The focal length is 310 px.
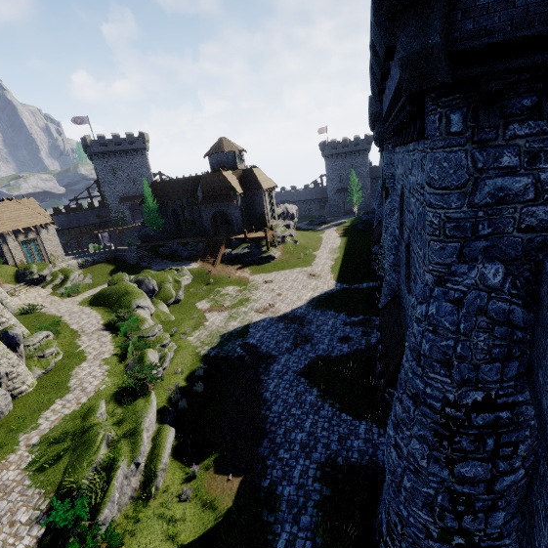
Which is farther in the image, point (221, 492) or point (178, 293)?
point (178, 293)

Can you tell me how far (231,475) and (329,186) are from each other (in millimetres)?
69513

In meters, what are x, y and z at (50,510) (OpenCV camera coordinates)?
(-8.23, 8.73, 11.74)

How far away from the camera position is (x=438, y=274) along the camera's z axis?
7.10 m

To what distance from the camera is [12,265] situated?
120 feet

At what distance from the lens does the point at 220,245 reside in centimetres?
4427

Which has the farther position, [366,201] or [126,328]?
[366,201]

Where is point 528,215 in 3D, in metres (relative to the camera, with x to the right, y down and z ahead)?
(5.16, -1.18, 6.15)

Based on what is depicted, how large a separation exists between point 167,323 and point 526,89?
93.8ft

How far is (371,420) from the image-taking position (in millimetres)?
16028

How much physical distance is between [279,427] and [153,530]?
22.6 feet

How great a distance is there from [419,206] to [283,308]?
22.4m

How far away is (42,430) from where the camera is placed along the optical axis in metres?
15.6

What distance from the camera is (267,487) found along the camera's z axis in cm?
1348

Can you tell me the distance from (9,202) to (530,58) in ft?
159

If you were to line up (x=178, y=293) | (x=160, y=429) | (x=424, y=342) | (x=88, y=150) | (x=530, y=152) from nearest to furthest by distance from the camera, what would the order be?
(x=530, y=152) < (x=424, y=342) < (x=160, y=429) < (x=178, y=293) < (x=88, y=150)

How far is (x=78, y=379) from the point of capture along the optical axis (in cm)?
1919

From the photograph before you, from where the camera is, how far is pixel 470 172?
618 centimetres

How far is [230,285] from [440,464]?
31.5m

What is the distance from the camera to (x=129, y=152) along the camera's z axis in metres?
63.7

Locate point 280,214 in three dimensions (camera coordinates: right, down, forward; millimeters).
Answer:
(1293, -10270, 54076)

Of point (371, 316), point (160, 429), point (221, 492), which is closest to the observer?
point (221, 492)

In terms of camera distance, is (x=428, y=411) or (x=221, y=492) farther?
(x=221, y=492)
